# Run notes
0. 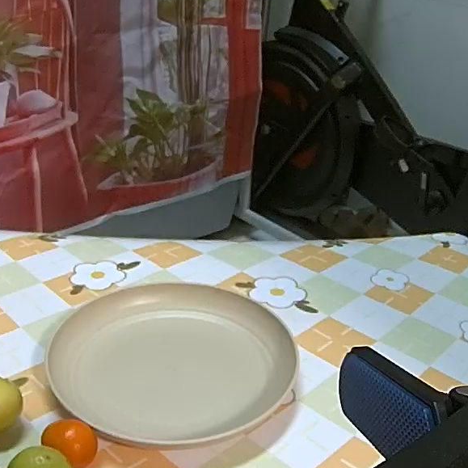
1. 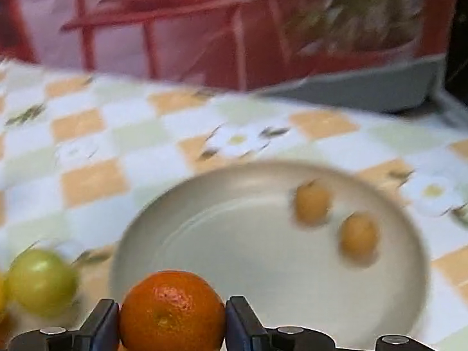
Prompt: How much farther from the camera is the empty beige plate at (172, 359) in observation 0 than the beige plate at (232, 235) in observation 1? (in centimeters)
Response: 15.0 centimeters.

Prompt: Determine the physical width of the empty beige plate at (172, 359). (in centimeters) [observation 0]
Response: 19.4 centimeters.

